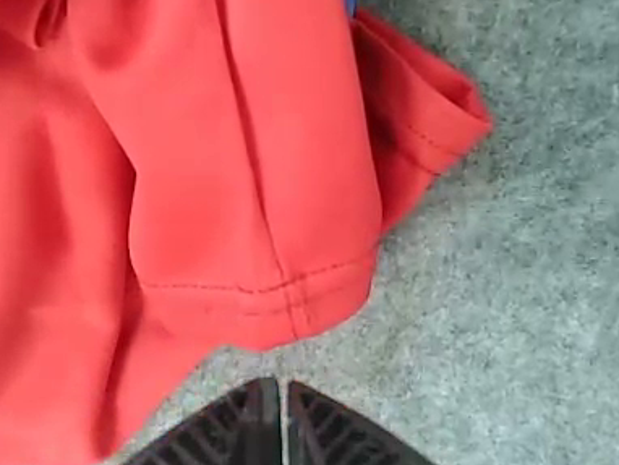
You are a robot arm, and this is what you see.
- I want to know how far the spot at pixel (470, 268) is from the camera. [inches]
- approx. 8.2in
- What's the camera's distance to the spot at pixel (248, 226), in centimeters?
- approx. 15.9cm
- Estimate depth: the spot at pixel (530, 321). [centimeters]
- approx. 20.7cm
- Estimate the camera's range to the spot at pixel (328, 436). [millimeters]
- approx. 114mm
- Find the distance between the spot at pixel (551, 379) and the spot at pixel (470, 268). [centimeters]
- approx. 4.0cm
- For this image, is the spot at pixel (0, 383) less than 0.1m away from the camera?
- no
